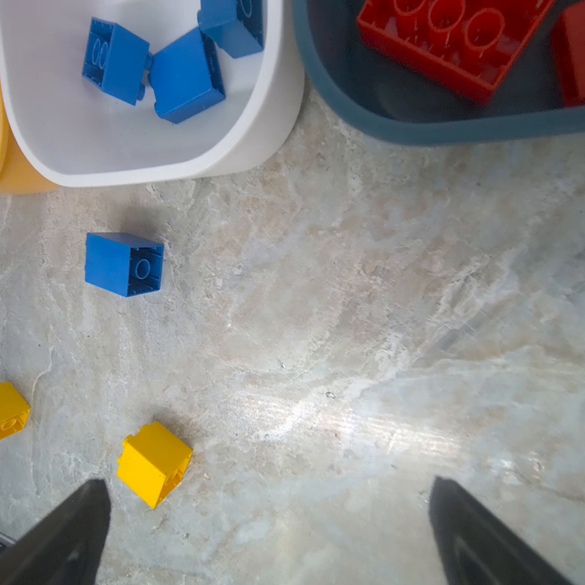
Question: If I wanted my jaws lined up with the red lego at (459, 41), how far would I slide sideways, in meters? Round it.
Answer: Measured sideways from the fingers, the position of the red lego at (459, 41) is 0.08 meters right.

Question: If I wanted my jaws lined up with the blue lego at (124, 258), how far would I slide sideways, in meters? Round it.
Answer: Measured sideways from the fingers, the position of the blue lego at (124, 258) is 0.09 meters left.

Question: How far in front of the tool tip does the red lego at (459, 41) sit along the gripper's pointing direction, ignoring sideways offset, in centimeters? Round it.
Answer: The gripper's remaining advance to be level with the red lego at (459, 41) is 11 centimeters.

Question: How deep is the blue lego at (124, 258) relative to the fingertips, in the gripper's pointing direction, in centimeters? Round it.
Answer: Looking down the gripper's axis, the fingertips are behind the blue lego at (124, 258) by 14 centimeters.

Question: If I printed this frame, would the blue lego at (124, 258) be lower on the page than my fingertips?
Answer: No.

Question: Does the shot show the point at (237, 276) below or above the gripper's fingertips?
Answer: The point at (237, 276) appears above the gripper's fingertips in the shot.

